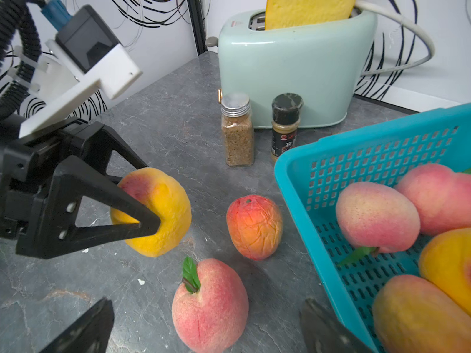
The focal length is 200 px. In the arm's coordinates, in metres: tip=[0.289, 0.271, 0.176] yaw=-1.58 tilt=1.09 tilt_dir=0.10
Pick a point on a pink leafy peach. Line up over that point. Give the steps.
Pink leafy peach: pixel (214, 314)
Where the gripper would land: (230, 306)
Gap right in the picture ≈ -0.016 m
Gap up in the picture ≈ -0.005 m
Picture right, in the arm's axes = (cos(yaw), sin(yaw)) = (cos(-1.58), sin(-1.58)) = (-0.009, -1.000)
Picture up, in the arm's axes = (-sin(yaw), cos(yaw)) = (1.000, -0.009)
Move = gap right * picture right + gap up * picture up = -0.016 * (-0.009, -1.000) + (-0.005) * (1.000, -0.009) = (-0.005, 0.016) m
Target = tip + move = (0.289, 0.271) + (-0.005, 0.016) = (0.284, 0.287) m
Distance to move = sqrt((-0.005)^2 + 0.016^2) = 0.017 m
Lined up before moving (within 0.02 m)? 0.017 < 0.02, so yes
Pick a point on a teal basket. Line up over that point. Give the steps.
Teal basket: pixel (357, 143)
Where the gripper would land: (230, 306)
Gap right in the picture ≈ 0.152 m
Gap up in the picture ≈ 0.144 m
Picture right, in the arm's axes = (cos(yaw), sin(yaw)) = (cos(-1.58), sin(-1.58)) = (-0.009, -1.000)
Picture up, in the arm's axes = (-sin(yaw), cos(yaw)) = (1.000, -0.009)
Move = gap right * picture right + gap up * picture up = 0.152 * (-0.009, -1.000) + 0.144 * (1.000, -0.009) = (0.143, -0.153) m
Target = tip + move = (0.289, 0.271) + (0.143, -0.153) = (0.432, 0.118) m
Distance to move = sqrt(0.143^2 + (-0.153)^2) = 0.209 m
Lined up before moving (within 0.02 m)? 0.209 >= 0.02, so no
